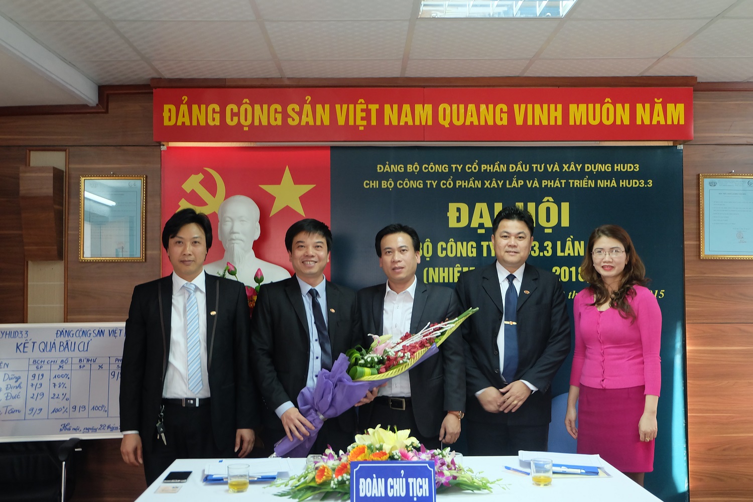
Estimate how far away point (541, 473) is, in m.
2.464
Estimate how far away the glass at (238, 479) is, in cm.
235.3
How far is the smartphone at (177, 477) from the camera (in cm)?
260.6
